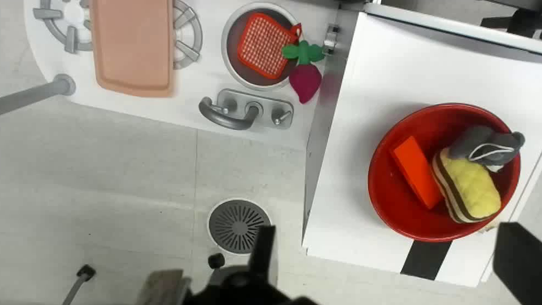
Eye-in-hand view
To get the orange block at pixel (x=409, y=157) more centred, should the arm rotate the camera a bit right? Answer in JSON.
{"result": "yes"}
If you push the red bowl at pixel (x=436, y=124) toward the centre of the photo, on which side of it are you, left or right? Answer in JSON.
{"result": "right"}
